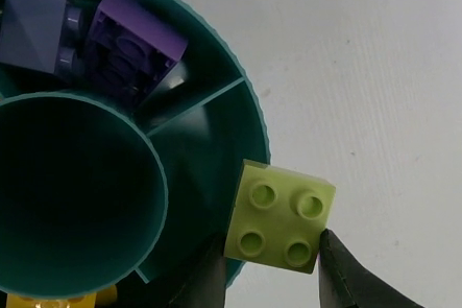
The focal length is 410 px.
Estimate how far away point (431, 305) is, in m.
0.359
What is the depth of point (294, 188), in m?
0.136
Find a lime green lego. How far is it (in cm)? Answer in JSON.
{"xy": [282, 205], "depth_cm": 13.6}
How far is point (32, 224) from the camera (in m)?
0.156
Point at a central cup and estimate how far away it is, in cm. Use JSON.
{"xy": [59, 187], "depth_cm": 18.6}
